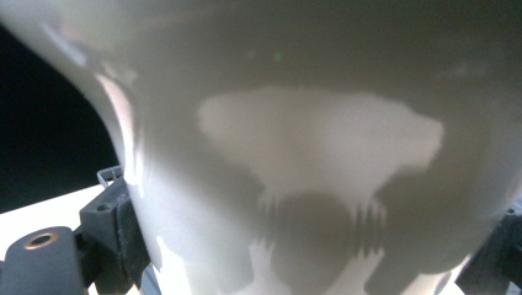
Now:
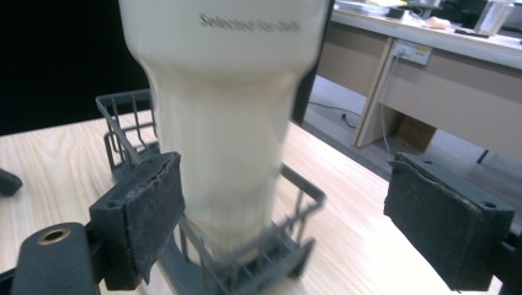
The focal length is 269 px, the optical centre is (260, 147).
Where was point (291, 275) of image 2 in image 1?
out of view
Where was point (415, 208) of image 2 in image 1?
on the gripper
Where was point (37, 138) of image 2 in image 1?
[31, 213]
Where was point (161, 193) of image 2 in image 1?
on the gripper
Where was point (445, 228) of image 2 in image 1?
on the gripper
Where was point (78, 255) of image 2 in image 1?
on the gripper
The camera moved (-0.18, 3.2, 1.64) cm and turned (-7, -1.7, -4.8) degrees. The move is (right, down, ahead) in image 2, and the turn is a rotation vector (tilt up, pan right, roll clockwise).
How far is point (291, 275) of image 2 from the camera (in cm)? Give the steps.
In image 1: out of view, so can't triangulate
Depth ≈ 24.2 cm
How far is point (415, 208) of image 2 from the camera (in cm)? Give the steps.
In image 1: it moves with the camera, so can't triangulate
Depth ≈ 8.4 cm
